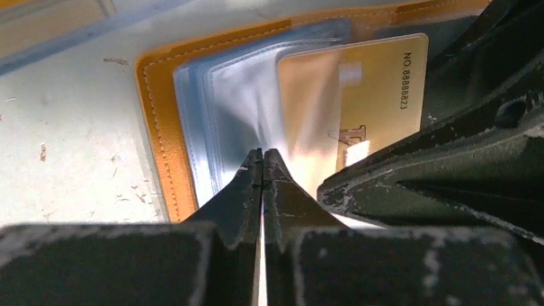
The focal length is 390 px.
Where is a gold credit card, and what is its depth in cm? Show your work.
Location: (366, 75)
Edge pixels: (283, 117), (422, 95)
Span in pixels = √((422 - 283)² + (117 - 95)²) = 141 px
Actual span ≈ 5.7 cm
Distance from the camera = focal length × actual span / span in pixels = 390 × 5.7 / 141 = 15.8 cm
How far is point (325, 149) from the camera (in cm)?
16.1
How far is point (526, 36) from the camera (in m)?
0.14
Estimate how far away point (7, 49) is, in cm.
10.3
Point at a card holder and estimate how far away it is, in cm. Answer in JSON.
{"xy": [464, 3], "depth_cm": 16.8}
